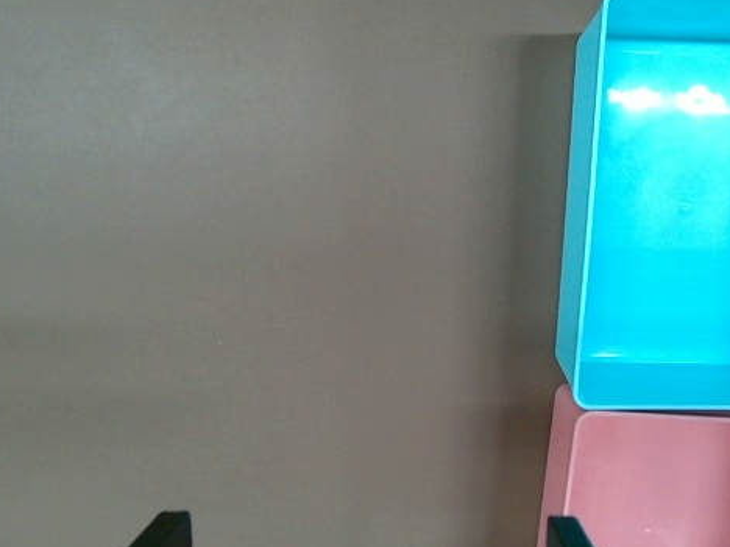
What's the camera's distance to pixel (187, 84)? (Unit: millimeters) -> Around 556 millimeters.
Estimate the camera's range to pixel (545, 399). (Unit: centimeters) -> Depth: 58 centimeters.
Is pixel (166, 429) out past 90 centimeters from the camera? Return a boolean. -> False
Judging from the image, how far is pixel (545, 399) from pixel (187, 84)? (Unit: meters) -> Roughly 0.44 meters in a straight line.
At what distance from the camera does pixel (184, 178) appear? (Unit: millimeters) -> 568 millimeters or so.
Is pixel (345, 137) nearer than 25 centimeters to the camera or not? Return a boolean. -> False
